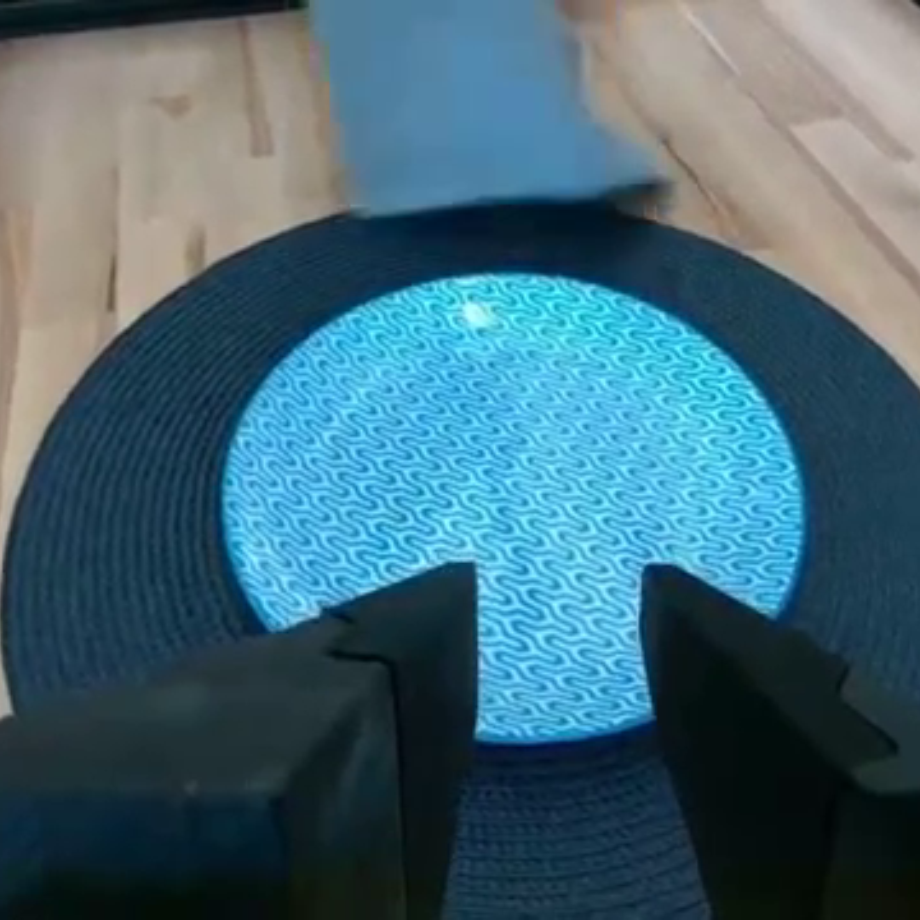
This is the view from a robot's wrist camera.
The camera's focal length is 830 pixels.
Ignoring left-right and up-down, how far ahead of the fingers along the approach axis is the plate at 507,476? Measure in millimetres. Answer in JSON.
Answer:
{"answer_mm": 199}
